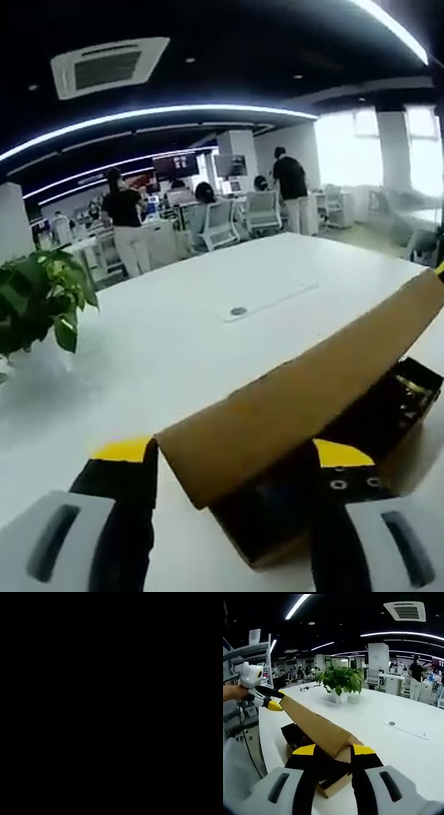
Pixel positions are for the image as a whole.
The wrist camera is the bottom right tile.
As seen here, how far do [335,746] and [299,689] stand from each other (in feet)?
4.386

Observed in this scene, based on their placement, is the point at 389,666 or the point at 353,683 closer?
the point at 353,683

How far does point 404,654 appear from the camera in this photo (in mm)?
4292

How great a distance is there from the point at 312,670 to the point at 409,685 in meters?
5.451

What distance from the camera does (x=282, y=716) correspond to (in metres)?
0.606

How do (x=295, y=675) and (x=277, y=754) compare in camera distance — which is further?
(x=295, y=675)

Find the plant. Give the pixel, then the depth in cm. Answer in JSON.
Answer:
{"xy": [342, 682], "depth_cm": 68.2}

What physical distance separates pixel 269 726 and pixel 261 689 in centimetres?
31.5

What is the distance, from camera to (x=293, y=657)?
18.762 feet

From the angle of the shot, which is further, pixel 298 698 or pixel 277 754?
pixel 298 698

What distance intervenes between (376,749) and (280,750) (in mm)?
384

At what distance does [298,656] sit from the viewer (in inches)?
227.63

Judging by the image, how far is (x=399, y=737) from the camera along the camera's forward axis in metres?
0.357

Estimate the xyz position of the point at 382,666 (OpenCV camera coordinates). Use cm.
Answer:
(282.0, -215.2, 471.3)

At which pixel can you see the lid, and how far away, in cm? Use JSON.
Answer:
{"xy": [312, 723], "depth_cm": 14.2}

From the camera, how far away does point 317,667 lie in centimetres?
605.4

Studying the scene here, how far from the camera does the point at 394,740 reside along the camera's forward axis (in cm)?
34.3

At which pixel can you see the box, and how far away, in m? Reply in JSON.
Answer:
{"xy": [297, 737], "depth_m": 0.372}

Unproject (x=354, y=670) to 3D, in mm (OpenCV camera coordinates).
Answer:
(155, -253, 695)

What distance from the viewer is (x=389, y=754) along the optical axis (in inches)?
11.22
